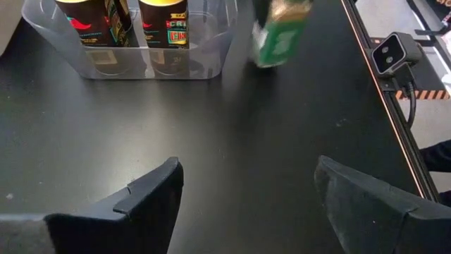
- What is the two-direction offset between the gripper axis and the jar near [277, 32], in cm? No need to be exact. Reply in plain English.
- Move 5cm to the right and 7cm up.
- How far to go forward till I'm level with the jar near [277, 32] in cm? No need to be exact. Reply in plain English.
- 18cm forward.
